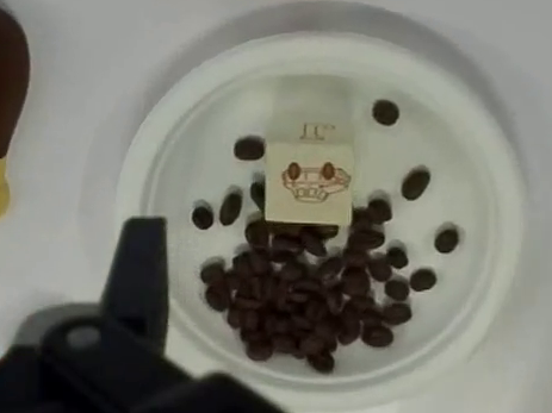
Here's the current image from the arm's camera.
How far off is the point at [229, 79] from the white plate at [500, 207] (cm)? -> about 10.7 centimetres
Looking at this photo, what's the depth of the white plate at [500, 207] (cm)? -> about 31.8 centimetres
How much distance separates the camera from the point at [504, 188] (cm)? -> about 31.6 centimetres
So how far away from us is the point at [502, 119] in this picture (cm)? -> about 31.7 centimetres
Work out how far the point at [281, 156] is from the camera's viewpoint. [cm] -> about 29.3 centimetres
Tell me how far into the scene the point at [152, 13] sits, measured from the camera. [cm] -> about 30.9 centimetres
